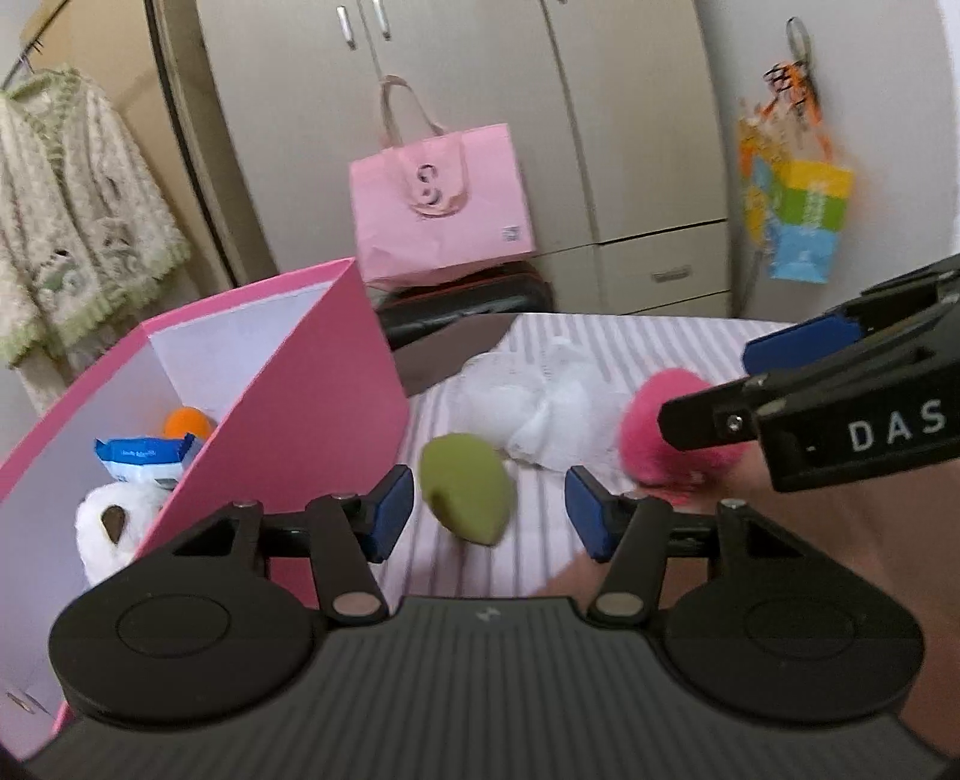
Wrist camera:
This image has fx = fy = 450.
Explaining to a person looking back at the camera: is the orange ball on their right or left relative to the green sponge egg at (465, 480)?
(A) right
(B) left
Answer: A
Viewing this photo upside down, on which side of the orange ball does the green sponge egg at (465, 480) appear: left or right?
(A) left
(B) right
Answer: A
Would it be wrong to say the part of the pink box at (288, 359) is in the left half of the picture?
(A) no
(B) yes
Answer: A
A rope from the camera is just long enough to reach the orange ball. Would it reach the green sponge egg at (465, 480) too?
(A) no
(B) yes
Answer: B
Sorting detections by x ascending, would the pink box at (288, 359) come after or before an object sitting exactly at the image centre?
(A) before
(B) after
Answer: A
